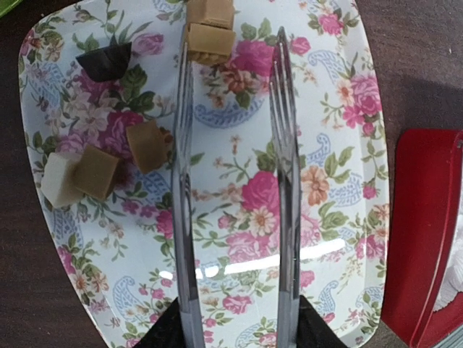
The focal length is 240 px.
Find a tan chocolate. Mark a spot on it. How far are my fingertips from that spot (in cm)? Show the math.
Where the fingertips would meet: pixel (240, 308), depth: about 9.3 cm
Tan chocolate: pixel (145, 138), depth: about 11.1 cm
Ahead = object depth - fingertip depth = 11.1 - 9.3 = 1.8 cm
Right of the fingertips: about -4.5 cm
Down from the fingertips: about -7.4 cm
Total distance = sqrt(ahead^2 + right^2 + down^2) = sqrt(1.8^2 + (-4.5)^2 + (-7.4)^2) = 8.8 cm
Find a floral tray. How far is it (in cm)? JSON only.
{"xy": [114, 243], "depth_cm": 13.3}
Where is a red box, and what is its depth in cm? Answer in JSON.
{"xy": [428, 163], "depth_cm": 12.9}
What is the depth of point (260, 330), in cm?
16.1
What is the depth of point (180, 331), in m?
0.067
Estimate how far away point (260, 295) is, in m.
0.154
